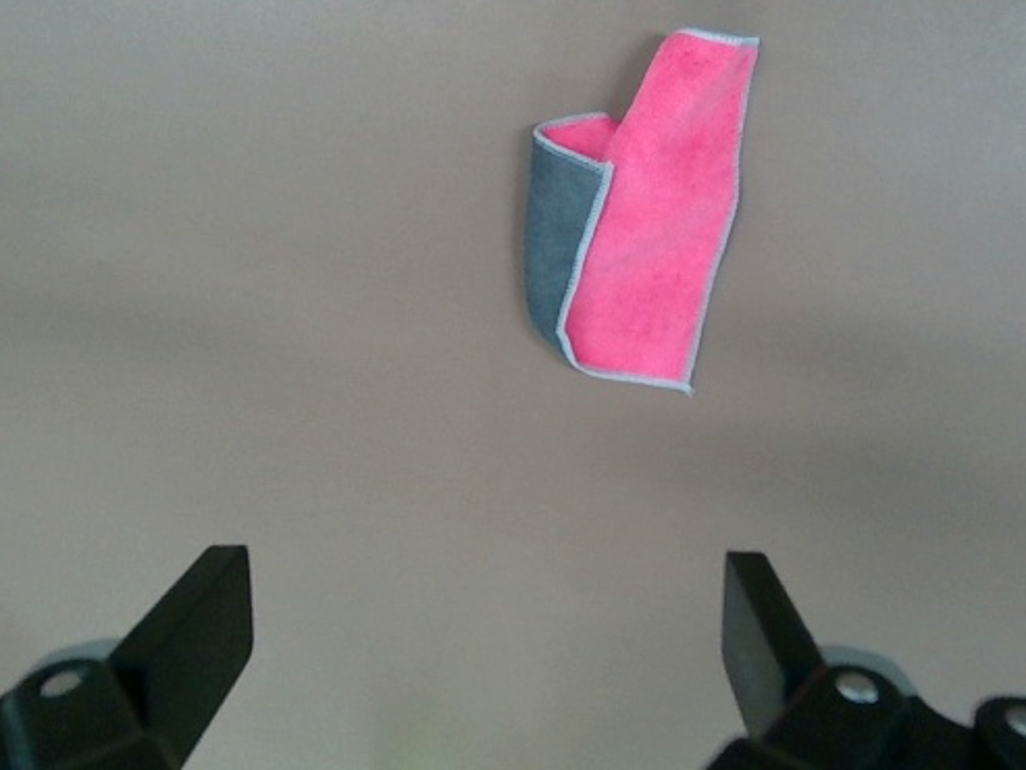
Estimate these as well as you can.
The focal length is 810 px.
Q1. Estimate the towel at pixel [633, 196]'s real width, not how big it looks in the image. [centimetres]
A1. 13.4 cm

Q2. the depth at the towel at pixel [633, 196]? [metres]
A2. 0.508 m

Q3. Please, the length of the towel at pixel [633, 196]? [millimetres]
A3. 205 mm

